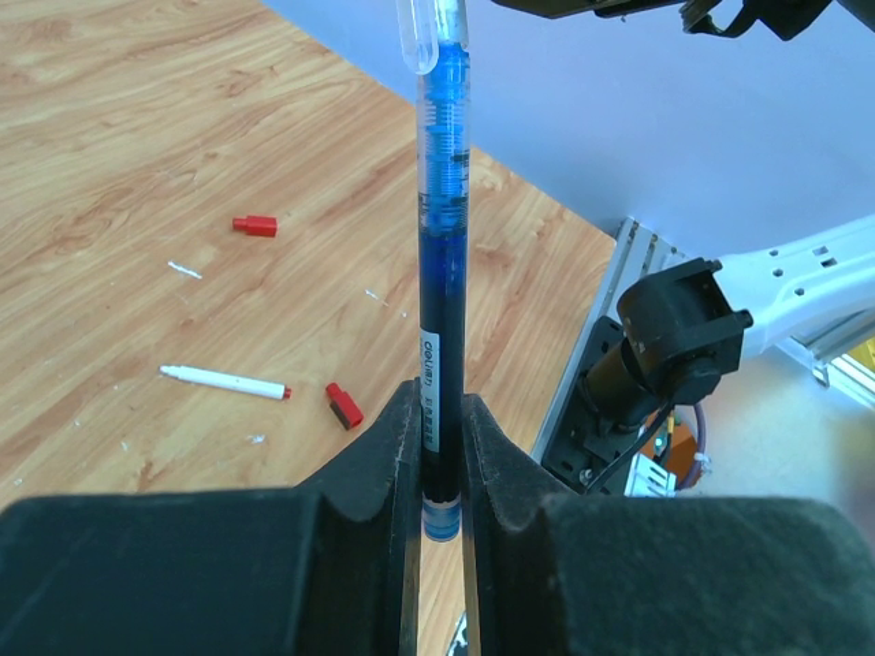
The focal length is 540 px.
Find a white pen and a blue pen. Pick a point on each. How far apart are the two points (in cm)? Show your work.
White pen: at (263, 388), depth ≈ 35.6 cm
Blue pen: at (432, 23), depth ≈ 8.6 cm
Difference across the image ≈ 14.8 cm
Depth difference = 35.6 - 8.6 = 27.0 cm
Total distance = √(difference across the image² + depth difference²) = √(14.8² + 27.0²) = 30.8 cm
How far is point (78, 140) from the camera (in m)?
0.424
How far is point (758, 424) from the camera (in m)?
0.551
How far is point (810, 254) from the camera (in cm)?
35.5
